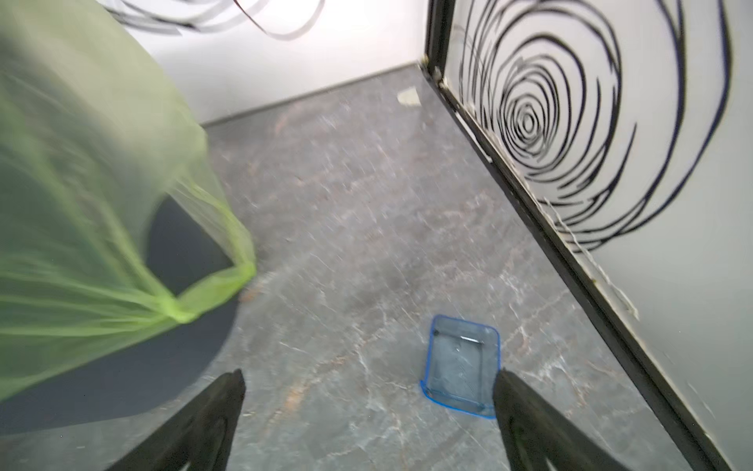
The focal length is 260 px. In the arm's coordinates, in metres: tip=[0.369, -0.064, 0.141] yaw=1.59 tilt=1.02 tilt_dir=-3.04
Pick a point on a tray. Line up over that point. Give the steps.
Tray: pixel (462, 367)
Spot straight below the gripper: (391, 397)
Gap right in the image ≈ 0.058 m
Gap up in the image ≈ 0.020 m
Image right, in the arm's axes = (cos(yaw), sin(yaw)) = (cos(1.59), sin(1.59)) = (-0.019, 1.000)
Image up, in the arm's axes = (-sin(yaw), cos(yaw)) = (-1.000, -0.019)
Move = gap right × image right + gap up × image up = 0.058 × (-0.019, 1.000) + 0.020 × (-1.000, -0.019) = (-0.021, 0.058) m
Target = tip + move = (0.369, -0.064) + (-0.021, 0.058) = (0.348, -0.006) m
Length of the move = √((-0.021)² + 0.058²) = 0.062 m
Lined up before the move (within 0.02 m)? 0.062 ≥ 0.02, so no
